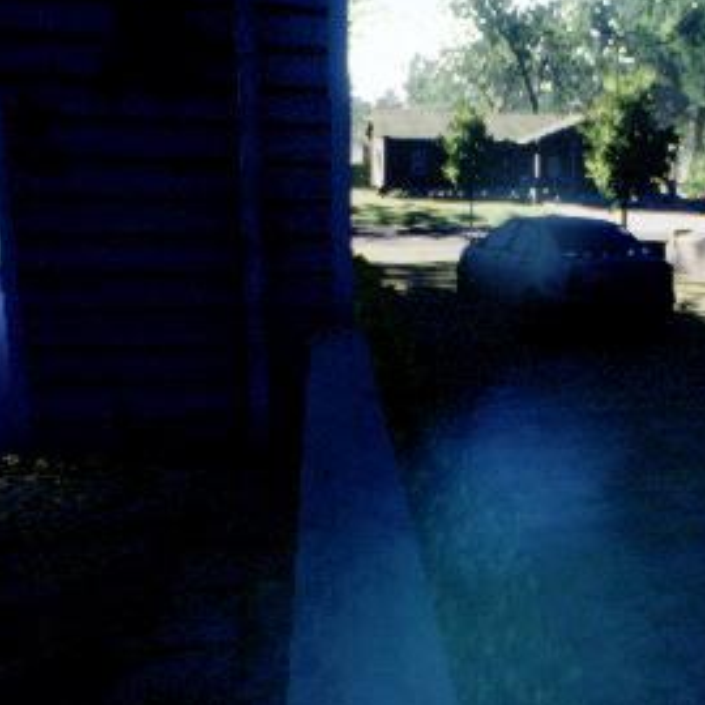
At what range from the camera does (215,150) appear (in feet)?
17.8

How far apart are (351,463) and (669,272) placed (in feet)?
30.6

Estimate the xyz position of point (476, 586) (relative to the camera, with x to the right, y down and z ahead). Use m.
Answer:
(0.54, 0.98, 3.49)

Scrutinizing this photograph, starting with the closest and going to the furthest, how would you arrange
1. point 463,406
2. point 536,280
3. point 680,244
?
point 463,406, point 536,280, point 680,244

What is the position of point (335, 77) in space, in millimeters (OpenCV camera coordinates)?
(-67, -1725, 5335)

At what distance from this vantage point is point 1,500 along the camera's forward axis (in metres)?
5.17

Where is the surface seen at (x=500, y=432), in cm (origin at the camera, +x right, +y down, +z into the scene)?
(139, 73, 758)

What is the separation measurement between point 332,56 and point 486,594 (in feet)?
11.5

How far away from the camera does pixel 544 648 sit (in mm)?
3427

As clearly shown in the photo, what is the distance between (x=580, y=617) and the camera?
4425mm

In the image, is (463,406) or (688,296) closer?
(463,406)

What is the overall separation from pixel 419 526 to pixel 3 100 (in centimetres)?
348

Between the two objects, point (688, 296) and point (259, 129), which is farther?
point (688, 296)

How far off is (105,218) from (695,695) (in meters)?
4.31

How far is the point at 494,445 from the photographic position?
7.24 meters

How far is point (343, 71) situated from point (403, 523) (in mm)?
3518

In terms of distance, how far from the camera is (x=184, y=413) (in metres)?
5.80

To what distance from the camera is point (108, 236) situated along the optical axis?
18.2 feet

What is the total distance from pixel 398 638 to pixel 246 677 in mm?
1524

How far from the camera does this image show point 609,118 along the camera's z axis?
104 feet

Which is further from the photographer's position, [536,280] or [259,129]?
[536,280]

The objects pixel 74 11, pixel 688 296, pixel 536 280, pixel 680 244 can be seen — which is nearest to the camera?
pixel 74 11

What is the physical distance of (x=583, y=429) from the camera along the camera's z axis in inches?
298
